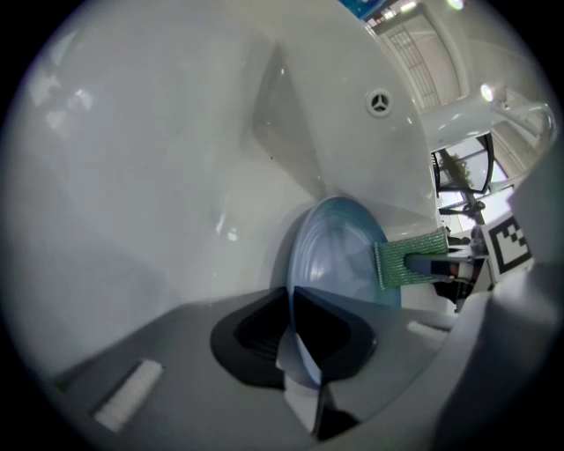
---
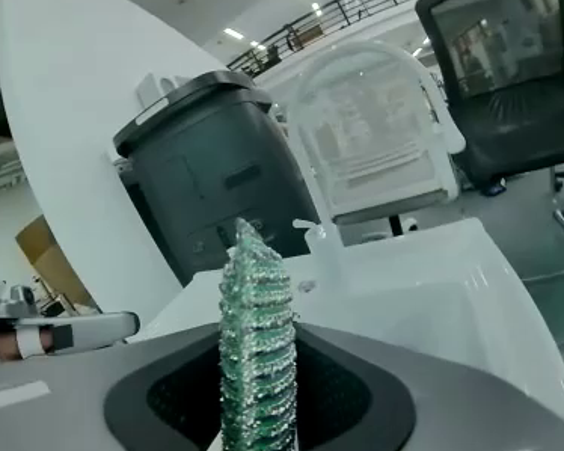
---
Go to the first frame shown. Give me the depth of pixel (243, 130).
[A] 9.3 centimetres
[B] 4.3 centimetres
[A] 9.3 centimetres
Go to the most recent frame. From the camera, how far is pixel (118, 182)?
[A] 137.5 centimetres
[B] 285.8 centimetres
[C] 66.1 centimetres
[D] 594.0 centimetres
[C] 66.1 centimetres
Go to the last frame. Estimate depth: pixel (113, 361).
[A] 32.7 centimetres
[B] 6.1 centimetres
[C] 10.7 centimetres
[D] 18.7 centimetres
[B] 6.1 centimetres
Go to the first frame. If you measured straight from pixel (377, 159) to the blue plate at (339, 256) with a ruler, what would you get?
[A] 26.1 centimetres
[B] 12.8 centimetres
[B] 12.8 centimetres
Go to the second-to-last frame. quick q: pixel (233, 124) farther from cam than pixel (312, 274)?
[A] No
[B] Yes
[A] No
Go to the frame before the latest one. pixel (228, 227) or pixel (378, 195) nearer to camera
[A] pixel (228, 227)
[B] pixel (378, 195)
[A] pixel (228, 227)
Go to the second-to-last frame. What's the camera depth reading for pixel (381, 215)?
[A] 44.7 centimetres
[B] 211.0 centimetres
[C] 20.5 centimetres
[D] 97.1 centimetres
[C] 20.5 centimetres
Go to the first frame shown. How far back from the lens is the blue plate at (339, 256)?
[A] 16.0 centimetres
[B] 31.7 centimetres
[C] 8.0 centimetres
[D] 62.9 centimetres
[A] 16.0 centimetres
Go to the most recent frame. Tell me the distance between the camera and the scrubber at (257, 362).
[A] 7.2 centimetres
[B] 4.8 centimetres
[A] 7.2 centimetres
